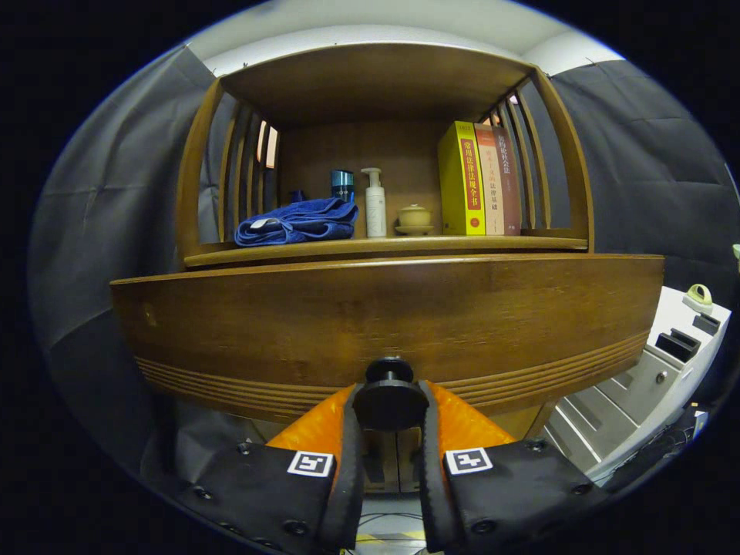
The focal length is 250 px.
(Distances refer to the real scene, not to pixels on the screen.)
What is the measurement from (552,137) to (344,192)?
1.00 metres

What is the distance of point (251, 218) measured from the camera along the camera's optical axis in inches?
15.07

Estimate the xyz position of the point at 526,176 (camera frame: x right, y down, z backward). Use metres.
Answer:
(0.281, -0.221, -0.365)

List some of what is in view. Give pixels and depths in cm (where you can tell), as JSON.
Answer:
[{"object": "round knob", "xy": [389, 399]}, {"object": "countertop", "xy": [385, 249], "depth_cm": 25.3}]

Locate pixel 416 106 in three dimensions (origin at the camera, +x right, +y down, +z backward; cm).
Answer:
(9.7, -47.0, -46.0)

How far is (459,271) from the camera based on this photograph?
14.3 cm

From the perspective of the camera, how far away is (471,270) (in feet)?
0.47

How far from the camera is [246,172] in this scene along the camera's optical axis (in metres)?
0.42

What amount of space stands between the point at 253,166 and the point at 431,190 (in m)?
0.41

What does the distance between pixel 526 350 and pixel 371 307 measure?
122mm

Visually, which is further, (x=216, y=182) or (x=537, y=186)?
(x=216, y=182)

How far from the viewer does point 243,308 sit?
0.15 meters

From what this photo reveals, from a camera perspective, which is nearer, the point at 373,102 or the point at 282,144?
the point at 373,102

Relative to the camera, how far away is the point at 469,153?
39.6 cm

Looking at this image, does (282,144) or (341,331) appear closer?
(341,331)

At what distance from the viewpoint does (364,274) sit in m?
0.14

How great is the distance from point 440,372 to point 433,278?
0.257ft

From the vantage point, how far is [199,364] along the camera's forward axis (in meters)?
0.17
